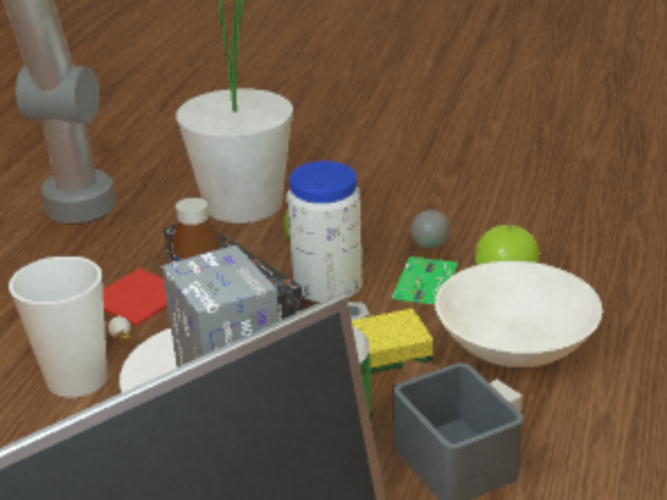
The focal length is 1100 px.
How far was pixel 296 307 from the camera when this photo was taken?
110.6 centimetres

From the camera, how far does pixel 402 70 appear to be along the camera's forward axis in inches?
66.13

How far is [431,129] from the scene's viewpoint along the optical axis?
1.498 metres

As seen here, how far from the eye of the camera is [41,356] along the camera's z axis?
0.996 metres

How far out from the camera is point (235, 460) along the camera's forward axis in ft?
2.420

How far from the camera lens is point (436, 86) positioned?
1624 mm

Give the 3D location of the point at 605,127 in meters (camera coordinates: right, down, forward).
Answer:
(0.366, -0.164, 1.488)

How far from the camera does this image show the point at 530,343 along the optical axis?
1.059m

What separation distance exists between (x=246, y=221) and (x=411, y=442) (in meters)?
0.466

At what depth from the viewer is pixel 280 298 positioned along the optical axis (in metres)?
1.087

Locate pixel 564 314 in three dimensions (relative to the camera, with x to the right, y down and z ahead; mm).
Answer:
(229, 63, 1078)
